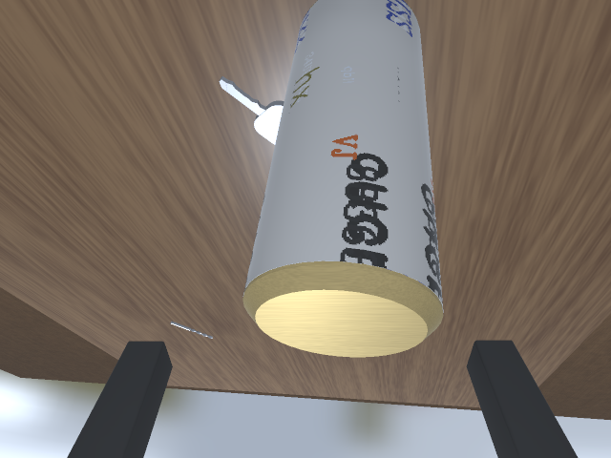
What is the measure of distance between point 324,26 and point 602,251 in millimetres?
263

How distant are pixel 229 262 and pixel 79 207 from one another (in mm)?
125

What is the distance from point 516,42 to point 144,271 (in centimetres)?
34.9

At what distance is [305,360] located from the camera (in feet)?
1.87

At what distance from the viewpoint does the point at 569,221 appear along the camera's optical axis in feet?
0.90

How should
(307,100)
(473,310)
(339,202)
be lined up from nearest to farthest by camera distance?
(339,202) → (307,100) → (473,310)

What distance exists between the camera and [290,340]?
0.402 feet

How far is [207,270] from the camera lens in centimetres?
38.4

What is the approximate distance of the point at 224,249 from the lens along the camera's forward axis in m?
0.35

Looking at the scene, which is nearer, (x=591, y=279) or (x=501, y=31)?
(x=501, y=31)

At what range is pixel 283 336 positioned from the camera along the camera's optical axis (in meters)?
0.12

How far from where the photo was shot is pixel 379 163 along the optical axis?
4.34 inches

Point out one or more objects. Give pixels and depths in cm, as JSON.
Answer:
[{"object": "can", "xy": [350, 191], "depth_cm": 10.4}, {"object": "key", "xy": [263, 113], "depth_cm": 22.1}]

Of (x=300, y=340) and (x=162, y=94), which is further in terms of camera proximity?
(x=162, y=94)

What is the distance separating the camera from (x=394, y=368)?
55.9 cm

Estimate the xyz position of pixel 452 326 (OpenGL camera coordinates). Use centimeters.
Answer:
(15.0, -9.9, -42.8)

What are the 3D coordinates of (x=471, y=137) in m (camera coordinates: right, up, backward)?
(0.088, 0.049, -0.225)

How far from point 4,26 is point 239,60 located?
11.2 centimetres
